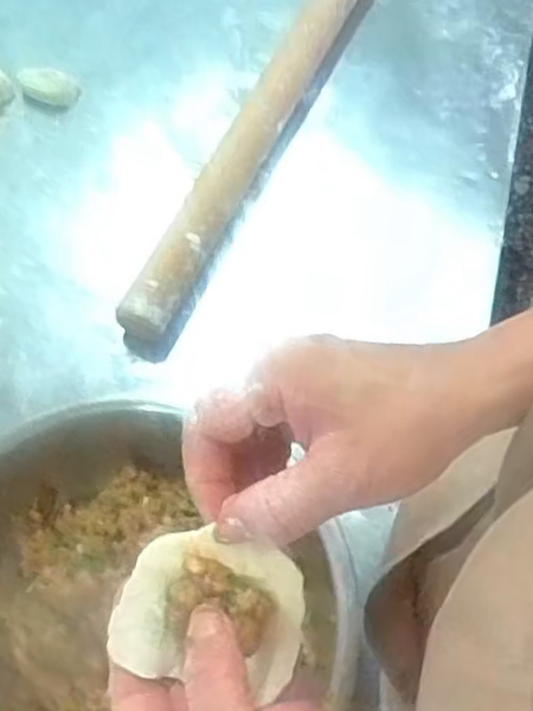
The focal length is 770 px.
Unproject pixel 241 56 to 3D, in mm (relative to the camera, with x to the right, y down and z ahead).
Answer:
(-23, -282, 737)

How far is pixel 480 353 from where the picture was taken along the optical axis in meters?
0.28

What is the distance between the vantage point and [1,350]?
1.985 ft

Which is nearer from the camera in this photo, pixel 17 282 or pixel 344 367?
pixel 344 367

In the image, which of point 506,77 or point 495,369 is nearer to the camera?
point 495,369

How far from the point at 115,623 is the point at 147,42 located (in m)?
0.62

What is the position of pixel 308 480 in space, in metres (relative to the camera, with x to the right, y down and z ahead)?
(0.014, 0.043, 0.260)

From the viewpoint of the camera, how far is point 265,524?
0.861 ft

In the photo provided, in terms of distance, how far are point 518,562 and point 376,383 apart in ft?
0.24

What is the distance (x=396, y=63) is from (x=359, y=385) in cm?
54.3

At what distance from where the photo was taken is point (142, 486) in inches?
20.09

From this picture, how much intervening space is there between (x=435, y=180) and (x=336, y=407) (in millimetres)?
465

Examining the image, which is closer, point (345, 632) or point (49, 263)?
point (345, 632)

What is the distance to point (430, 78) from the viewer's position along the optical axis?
2.338ft

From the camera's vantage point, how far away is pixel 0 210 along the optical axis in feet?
2.16

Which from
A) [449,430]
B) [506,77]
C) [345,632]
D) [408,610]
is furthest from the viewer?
[506,77]

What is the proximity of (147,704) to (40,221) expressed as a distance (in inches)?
18.05

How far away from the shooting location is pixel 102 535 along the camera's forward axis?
18.65 inches

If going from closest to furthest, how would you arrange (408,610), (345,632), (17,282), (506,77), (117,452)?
(408,610)
(345,632)
(117,452)
(17,282)
(506,77)

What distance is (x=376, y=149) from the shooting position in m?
0.68

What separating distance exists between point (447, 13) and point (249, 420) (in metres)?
0.62

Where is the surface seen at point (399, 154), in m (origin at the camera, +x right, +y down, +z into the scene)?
(0.118, -0.177, 0.681)

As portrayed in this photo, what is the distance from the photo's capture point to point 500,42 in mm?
733
